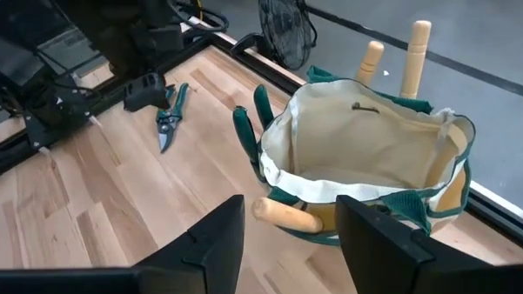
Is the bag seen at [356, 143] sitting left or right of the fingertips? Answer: Right
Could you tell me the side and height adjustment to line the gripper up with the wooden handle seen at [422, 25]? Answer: 132 mm right, 79 mm up
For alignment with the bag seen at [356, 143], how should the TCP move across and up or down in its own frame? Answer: 98 mm right, 51 mm down
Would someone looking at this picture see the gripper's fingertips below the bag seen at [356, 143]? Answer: Yes
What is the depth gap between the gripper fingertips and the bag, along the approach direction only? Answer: Roughly 238 mm
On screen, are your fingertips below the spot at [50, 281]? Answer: No
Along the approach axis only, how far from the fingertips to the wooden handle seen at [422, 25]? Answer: Roughly 190 mm
